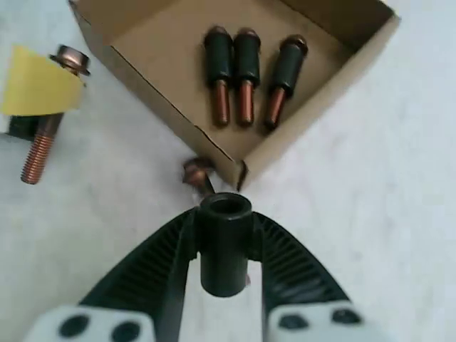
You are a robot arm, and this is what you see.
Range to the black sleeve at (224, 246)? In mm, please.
117mm

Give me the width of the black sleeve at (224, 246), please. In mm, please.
18mm

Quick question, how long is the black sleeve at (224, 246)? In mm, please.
41mm

